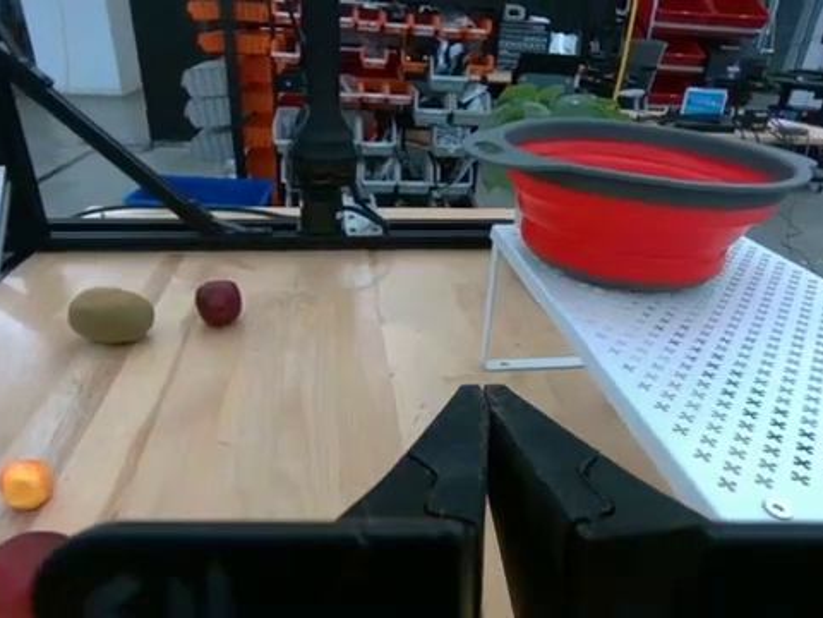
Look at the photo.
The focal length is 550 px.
1. Which is narrower in reality: the olive-brown fruit at pixel column 108, row 309 or the round orange fruit at pixel column 24, row 481?
the round orange fruit
2. Is the olive-brown fruit at pixel column 108, row 309 on the right-hand or left-hand side of the white perforated stand at pixel column 787, row 397 in this picture?
left
3. Must the round orange fruit at pixel column 24, row 481 go left or right to be in the horizontal centre of the picture?
right
4. Which vertical direction in the image is the round orange fruit at pixel column 24, row 481 from the olive-brown fruit at pixel column 108, row 309? Answer up or down.
down
5. Destination is the olive-brown fruit at pixel column 108, row 309. Moving the white perforated stand at pixel column 787, row 397 there: closer to the camera or farther from the camera?
farther
6. Would you say the round orange fruit at pixel column 24, row 481 is closer to the viewer than the olive-brown fruit at pixel column 108, row 309, or farther from the viewer?
closer
